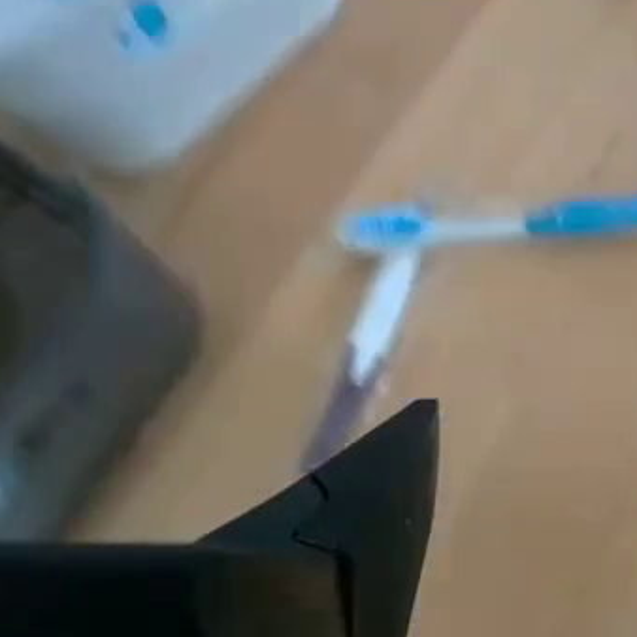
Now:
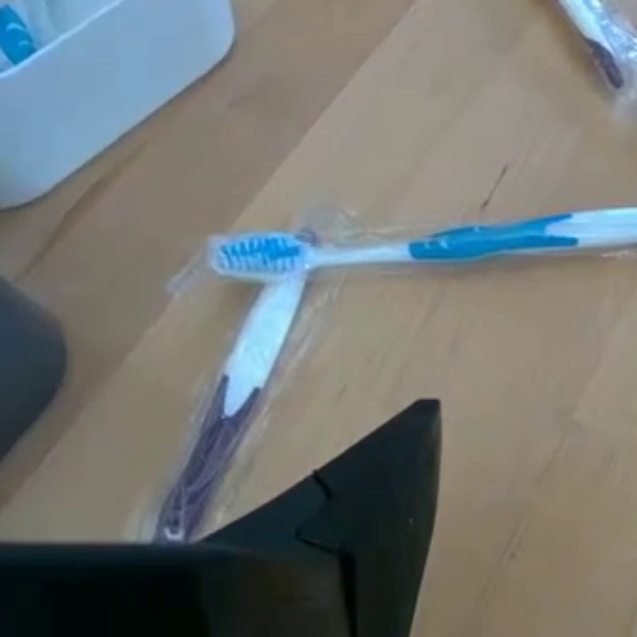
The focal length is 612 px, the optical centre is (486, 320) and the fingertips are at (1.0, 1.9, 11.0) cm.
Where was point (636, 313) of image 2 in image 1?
out of view
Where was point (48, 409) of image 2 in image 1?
[187, 372]
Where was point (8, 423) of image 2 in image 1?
[157, 386]
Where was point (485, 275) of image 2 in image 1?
[596, 249]
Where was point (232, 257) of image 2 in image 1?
[358, 231]
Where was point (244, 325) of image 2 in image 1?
[367, 294]
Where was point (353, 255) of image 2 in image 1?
[469, 228]
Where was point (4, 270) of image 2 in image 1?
[146, 236]
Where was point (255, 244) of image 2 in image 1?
[380, 219]
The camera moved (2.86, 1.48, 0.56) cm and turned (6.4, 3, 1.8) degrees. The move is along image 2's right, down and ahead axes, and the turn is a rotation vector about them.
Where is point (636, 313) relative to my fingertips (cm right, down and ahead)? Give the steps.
Match in image 1: out of view, so can't triangulate
Estimated depth ≈ 22.7 cm
Right of the camera = (x - centre x) * depth / focal length = (636 - 486) * 22.7 / 612 = 5.6 cm
Down from the camera = (y - centre y) * depth / focal length = (313 - 320) * 22.7 / 612 = -0.3 cm
From the fingertips = (right, down, depth) - fingertips = (5.6, -0.3, 22.7) - (1.0, 1.9, 11.0) = (4.6, -2.2, 11.7) cm
If I closed now, would that point be between the fingertips? no
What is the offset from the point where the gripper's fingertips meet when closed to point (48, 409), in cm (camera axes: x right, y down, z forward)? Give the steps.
Match in image 1: (187, 372)
Lens distortion: small
Without the rotation = (187, 372) rotated by (-6.4, -3, -1.8) degrees = (144, 455)
Parallax in x = 144 - 48 = 96 px
Pixels from centre = 144 - 486 = -342 px
Depth = (focal length * move right - pixels from centre * move ahead) / parallax = (612 * 2.86 - (-342) * 0.56) / 96 = (1750.32 - (-191.52)) / 96 = 1941.84 / 96 = 20.2 cm
Right of the camera ≈ -14.7 cm
Down from the camera ≈ 3.0 cm
From the fingertips = (right, down, depth) - fingertips = (-14.7, 3.0, 20.2) - (1.0, 1.9, 11.0) = (-15.7, 1.1, 9.2) cm
If I closed now, would that point be between the fingertips? no
